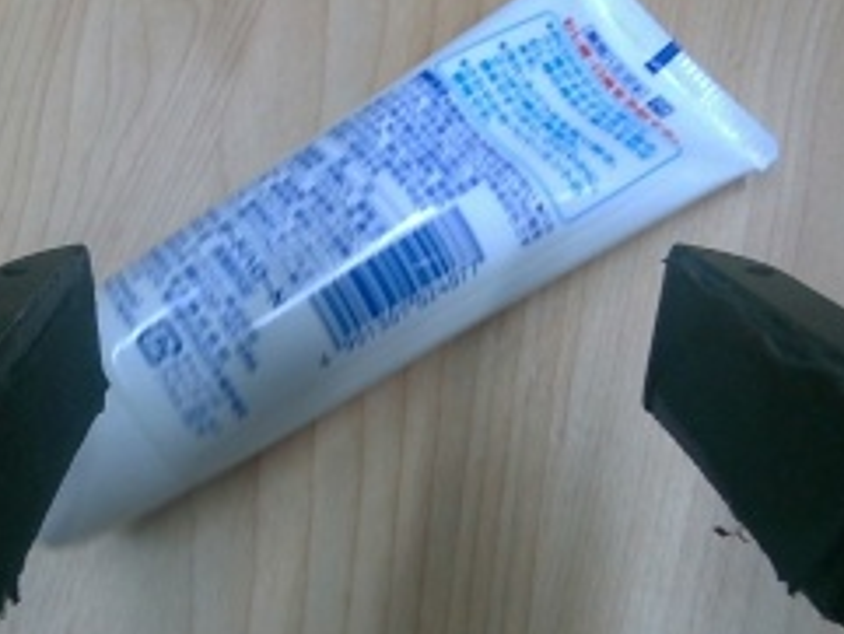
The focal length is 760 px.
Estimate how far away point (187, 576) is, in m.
0.149
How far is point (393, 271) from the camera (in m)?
0.131
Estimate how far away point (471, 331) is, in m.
0.154
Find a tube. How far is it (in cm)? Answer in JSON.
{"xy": [555, 131], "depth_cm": 14.0}
